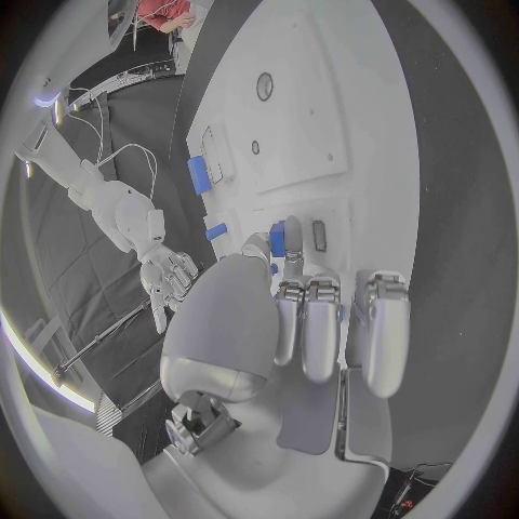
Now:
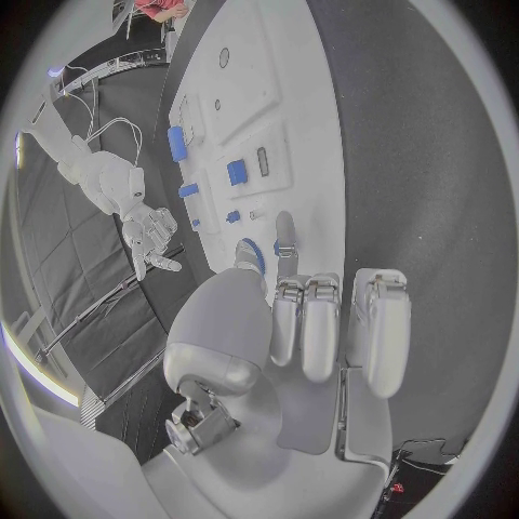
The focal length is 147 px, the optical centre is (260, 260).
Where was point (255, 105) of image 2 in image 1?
[314, 167]
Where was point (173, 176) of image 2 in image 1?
[193, 201]
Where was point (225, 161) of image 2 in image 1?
[265, 216]
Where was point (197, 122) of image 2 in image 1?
[225, 159]
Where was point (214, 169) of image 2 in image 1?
[248, 214]
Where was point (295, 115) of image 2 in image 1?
[367, 195]
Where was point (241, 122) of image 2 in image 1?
[291, 181]
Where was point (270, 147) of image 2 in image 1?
[331, 225]
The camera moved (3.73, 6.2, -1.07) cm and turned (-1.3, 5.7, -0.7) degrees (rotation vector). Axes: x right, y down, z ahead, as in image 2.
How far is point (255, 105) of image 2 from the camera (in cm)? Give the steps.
Match in image 1: (314, 167)
Lens distortion: too large to triangulate
Depth ≈ 11.4 cm
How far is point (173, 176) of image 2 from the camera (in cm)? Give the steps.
Match in image 1: (193, 201)
Lens distortion: too large to triangulate
Depth ≈ 43.1 cm
